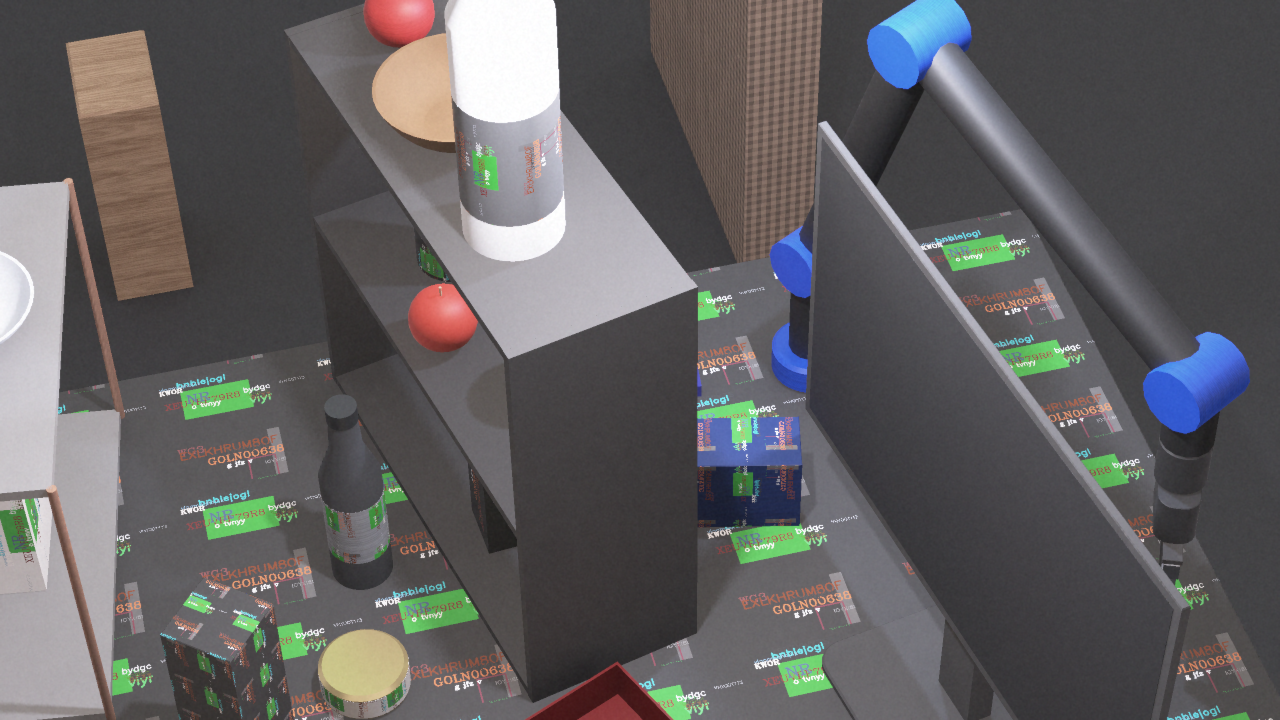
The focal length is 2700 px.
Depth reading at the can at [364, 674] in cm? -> 252
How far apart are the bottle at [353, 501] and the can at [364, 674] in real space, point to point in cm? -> 16
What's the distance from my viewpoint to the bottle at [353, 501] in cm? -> 254
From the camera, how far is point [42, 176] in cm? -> 424
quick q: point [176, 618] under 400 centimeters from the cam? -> yes
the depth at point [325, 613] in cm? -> 261
